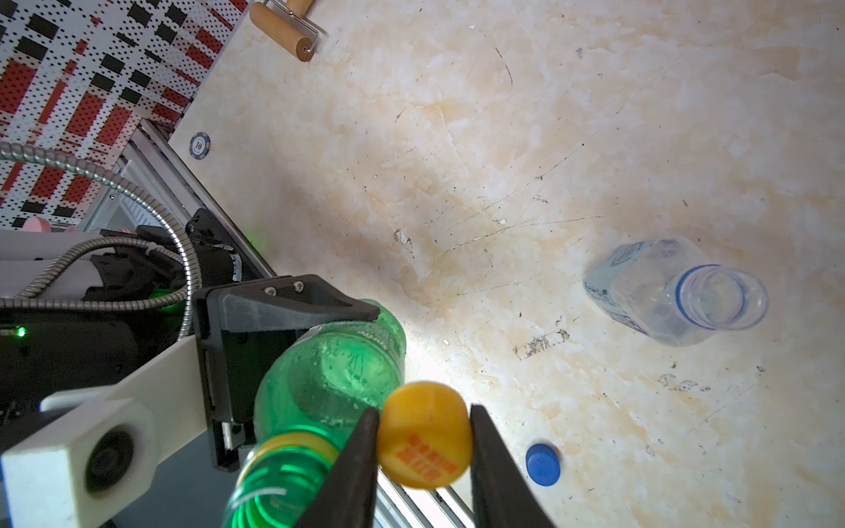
If an ultrasonic sensor beside the lens pinged both, which echo would return first: the blue cap at 541,457 or the green bottle at 339,372?
=> the green bottle
Passing an item from the spot of the blue cap at 541,457 to the spot of the green bottle at 339,372, which image direction does it move: left or right?
=> left
In a horizontally flipped copy of this photo, which side would the blue cap at 541,457 be on compared with the green bottle at 339,372, left or right?
=> left
